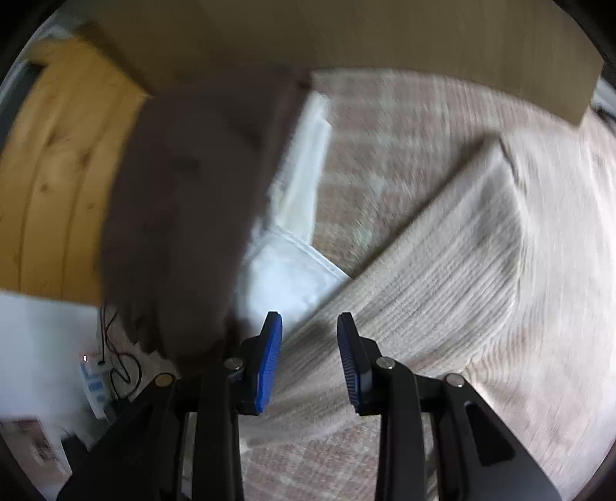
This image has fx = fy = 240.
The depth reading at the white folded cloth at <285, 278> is 14.5 cm.
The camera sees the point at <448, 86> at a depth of 13.1 cm.
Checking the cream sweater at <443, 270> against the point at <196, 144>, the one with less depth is the cream sweater at <443, 270>.
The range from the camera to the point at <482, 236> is 11.7 cm.
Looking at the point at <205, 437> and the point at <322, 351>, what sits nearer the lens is the point at <205, 437>.
